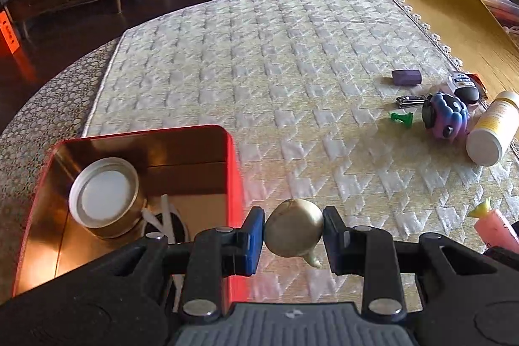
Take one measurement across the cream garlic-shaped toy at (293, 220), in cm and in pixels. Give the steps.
Physical span ≈ 2.6 cm
Edges: (292, 257), (295, 198)
Span in the image = √((295 - 292)² + (257 - 198)²) = 59 px
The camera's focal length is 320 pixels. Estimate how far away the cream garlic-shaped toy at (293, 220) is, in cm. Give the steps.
Distance from the camera = focal length × physical span / span in the image = 320 × 2.6 / 59 = 14.1 cm
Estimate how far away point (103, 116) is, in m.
0.355
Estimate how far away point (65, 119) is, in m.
0.361
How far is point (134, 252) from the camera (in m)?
0.079
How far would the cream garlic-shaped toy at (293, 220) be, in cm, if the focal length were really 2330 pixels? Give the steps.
Distance from the camera = focal length × physical span / span in the image = 2330 × 2.6 / 59 = 102.7 cm
